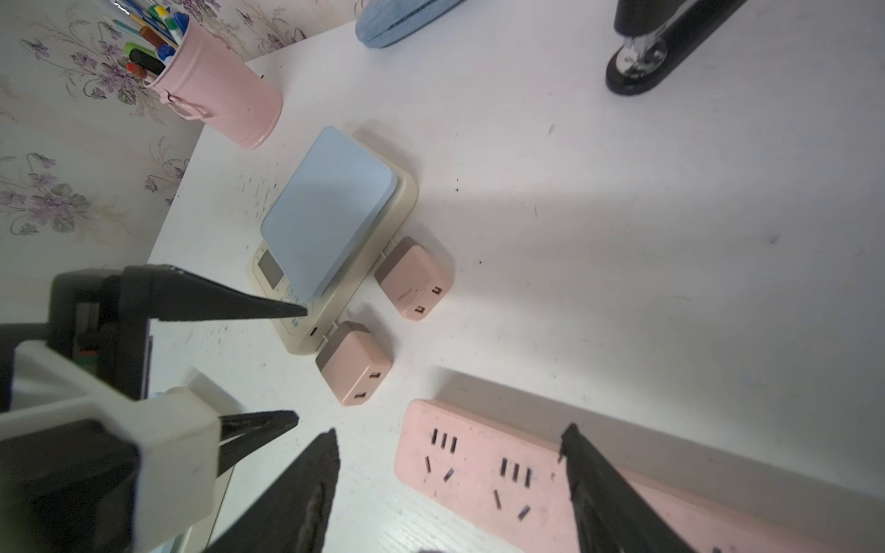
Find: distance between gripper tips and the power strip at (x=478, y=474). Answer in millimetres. Around 85 mm
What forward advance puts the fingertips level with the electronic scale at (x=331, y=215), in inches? Around 7.8 in
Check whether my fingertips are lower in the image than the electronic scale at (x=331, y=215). Yes
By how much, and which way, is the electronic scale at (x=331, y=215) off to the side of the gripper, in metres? 0.101 m to the left
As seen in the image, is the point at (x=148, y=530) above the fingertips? No
